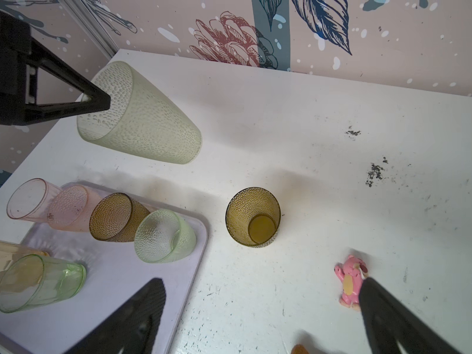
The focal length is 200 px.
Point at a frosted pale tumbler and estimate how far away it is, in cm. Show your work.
Location: (144, 127)
Endpoints: (131, 154), (154, 86)
Size in pixels = √((154 - 131)² + (154 - 86)²) = 72 px
Actual size ≈ 6.9 cm
Distance from the camera = focal length · actual size / size in pixels = 200 · 6.9 / 72 = 19.2 cm
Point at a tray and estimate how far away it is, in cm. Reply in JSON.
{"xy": [43, 329], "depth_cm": 33.9}
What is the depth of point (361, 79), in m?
0.477
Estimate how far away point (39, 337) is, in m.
0.335
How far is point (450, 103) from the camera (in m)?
0.407
